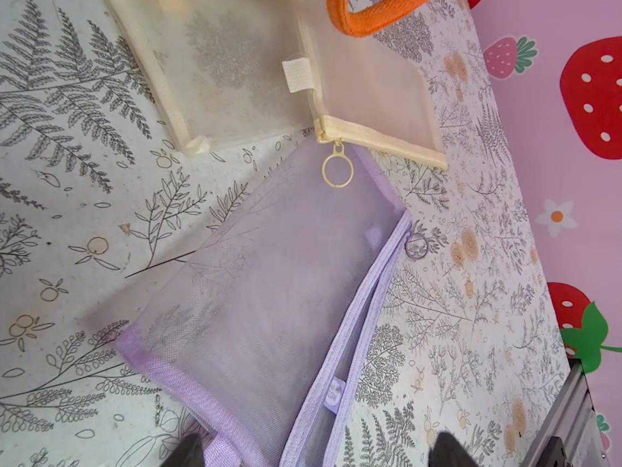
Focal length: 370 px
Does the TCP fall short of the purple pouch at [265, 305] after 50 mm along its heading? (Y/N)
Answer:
Y
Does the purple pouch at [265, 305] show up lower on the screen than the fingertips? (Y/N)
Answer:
N
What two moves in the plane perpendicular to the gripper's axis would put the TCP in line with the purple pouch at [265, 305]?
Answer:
37 mm to the left, 52 mm down
